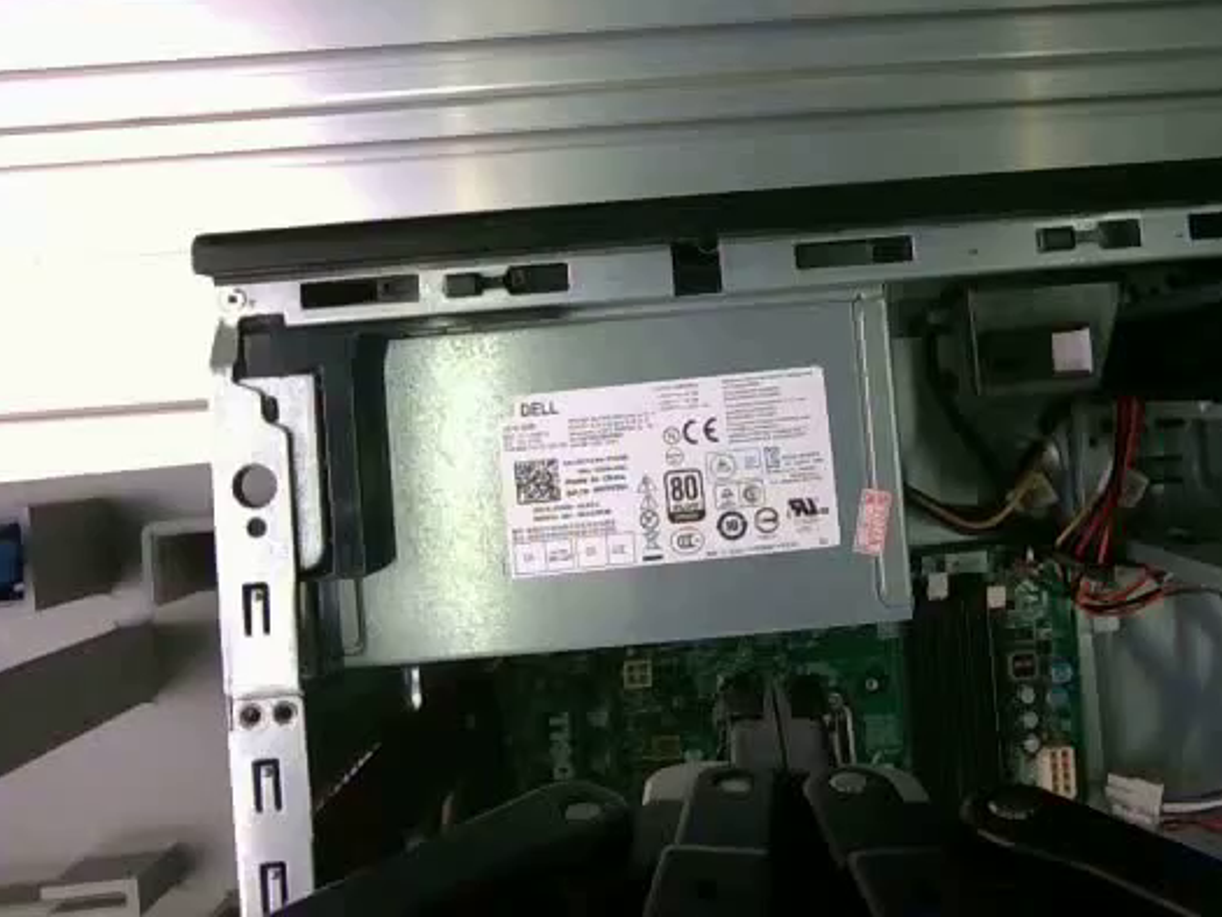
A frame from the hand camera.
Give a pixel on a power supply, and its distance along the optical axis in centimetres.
(650, 478), 22 cm
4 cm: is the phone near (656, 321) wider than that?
This image doesn't seem to have a phone in it.
